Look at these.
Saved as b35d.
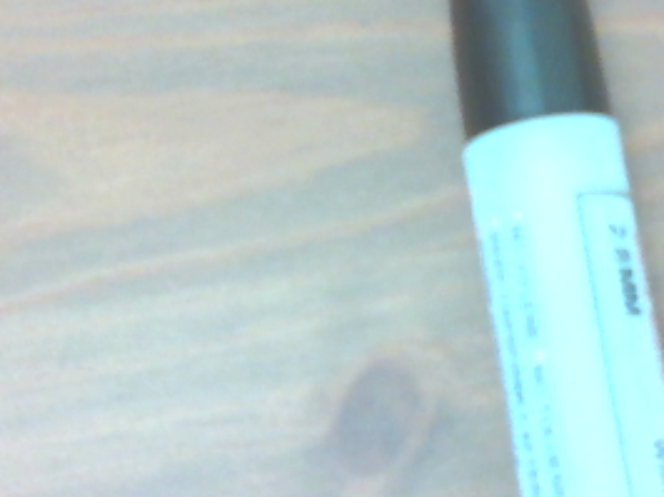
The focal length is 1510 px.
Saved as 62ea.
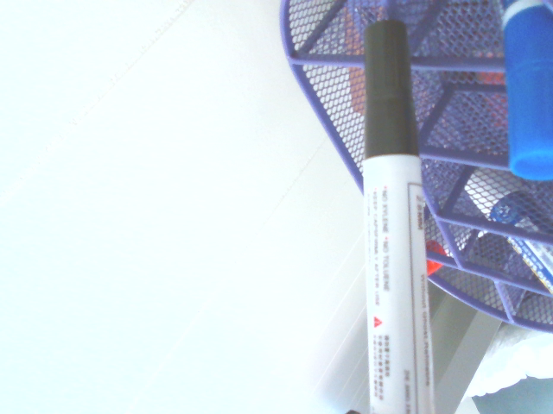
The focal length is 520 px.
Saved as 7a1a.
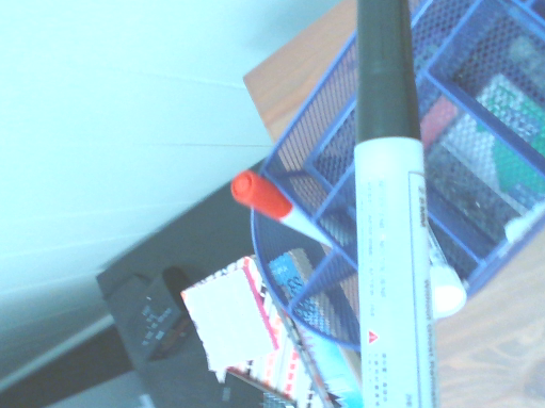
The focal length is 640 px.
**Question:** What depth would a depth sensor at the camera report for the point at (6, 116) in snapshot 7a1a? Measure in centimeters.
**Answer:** 39.5 cm.

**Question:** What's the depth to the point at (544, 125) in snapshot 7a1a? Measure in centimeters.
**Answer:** 33.6 cm.

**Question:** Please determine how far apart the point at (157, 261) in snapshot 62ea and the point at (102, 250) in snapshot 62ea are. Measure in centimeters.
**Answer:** 4.4 cm.

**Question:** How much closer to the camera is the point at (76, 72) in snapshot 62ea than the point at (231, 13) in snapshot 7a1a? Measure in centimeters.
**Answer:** 18.8 cm.

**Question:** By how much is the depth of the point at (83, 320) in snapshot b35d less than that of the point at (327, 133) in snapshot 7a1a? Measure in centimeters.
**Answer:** 18.9 cm.

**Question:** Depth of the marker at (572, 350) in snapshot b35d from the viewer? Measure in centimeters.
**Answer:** 14.1 cm.

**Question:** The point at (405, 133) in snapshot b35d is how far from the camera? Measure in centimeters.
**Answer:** 16.1 cm.

